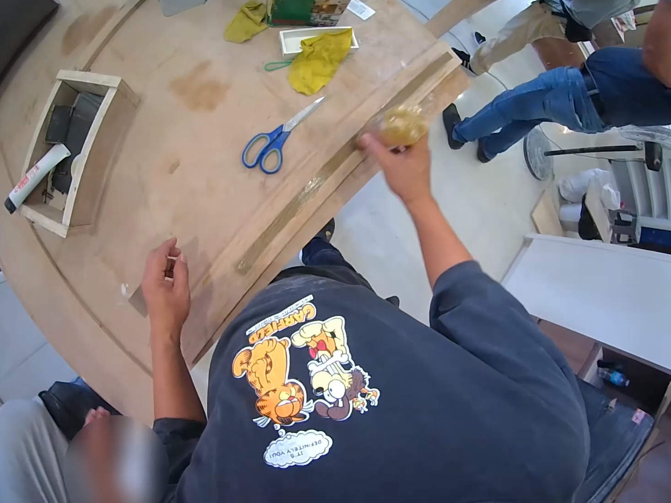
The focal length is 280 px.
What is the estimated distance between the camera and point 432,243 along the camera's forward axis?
403mm

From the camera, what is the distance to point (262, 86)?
46.6cm

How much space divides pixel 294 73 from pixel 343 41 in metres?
0.12

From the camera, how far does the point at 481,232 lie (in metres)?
1.63

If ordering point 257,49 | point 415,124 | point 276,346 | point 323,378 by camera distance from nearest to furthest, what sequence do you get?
point 323,378 → point 276,346 → point 415,124 → point 257,49

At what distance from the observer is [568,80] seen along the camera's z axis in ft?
1.99

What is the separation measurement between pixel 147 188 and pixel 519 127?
65.32 inches

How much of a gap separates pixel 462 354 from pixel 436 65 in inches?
24.12

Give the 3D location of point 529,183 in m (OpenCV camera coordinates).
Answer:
(1.438, -0.515, 1.694)

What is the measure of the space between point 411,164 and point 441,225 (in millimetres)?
100

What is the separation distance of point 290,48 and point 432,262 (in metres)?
0.50

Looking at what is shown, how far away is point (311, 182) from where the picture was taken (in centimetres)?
49.2

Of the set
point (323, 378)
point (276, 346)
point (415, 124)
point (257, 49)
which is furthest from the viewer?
point (257, 49)

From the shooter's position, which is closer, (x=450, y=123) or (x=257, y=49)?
(x=257, y=49)

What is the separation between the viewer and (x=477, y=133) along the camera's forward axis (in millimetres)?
1283

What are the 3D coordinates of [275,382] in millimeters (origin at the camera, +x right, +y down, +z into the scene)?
(-60, 129, 254)

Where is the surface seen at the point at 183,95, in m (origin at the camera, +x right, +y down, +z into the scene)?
(-0.299, -0.304, 0.431)

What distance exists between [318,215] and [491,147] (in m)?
1.44

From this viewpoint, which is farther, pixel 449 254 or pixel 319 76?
pixel 319 76

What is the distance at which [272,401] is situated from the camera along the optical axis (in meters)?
0.24

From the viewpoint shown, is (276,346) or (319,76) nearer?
(276,346)

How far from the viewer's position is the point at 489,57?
1266 mm

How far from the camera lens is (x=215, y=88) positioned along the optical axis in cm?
44.5
